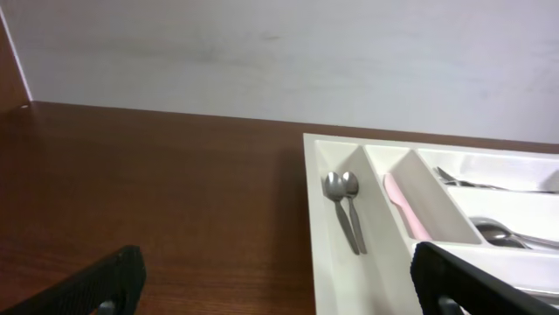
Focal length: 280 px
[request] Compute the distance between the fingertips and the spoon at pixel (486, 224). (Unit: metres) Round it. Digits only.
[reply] 0.37
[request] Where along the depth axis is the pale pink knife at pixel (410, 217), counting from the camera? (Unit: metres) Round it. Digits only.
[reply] 0.37
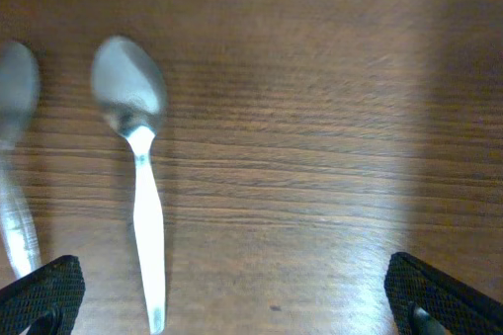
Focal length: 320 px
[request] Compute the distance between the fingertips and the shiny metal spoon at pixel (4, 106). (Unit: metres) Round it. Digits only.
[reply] 0.11
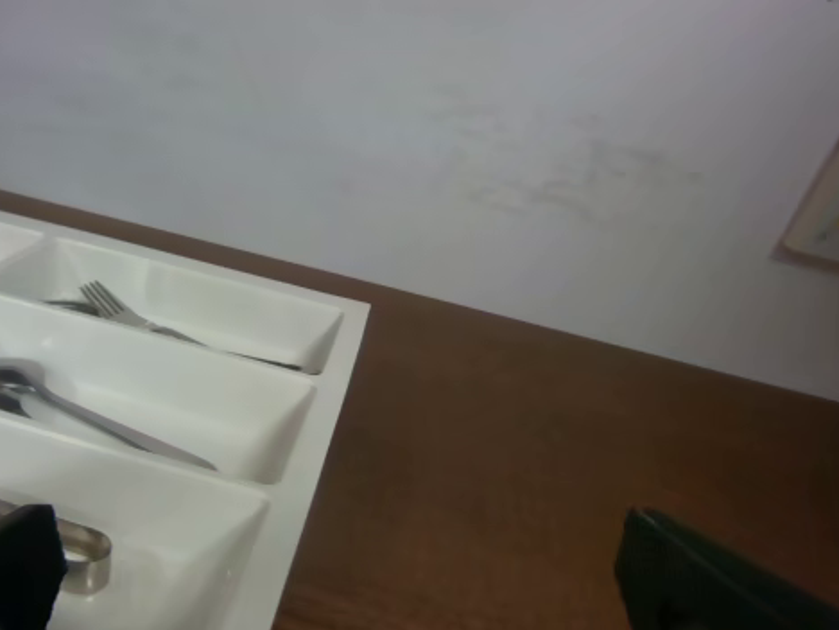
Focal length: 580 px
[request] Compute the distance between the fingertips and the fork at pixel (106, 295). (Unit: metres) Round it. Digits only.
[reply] 0.43
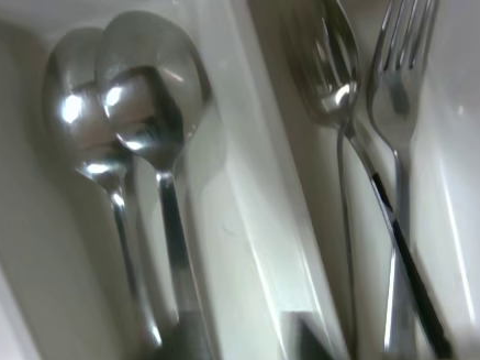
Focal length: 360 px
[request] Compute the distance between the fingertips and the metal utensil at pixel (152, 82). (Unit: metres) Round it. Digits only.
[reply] 0.10
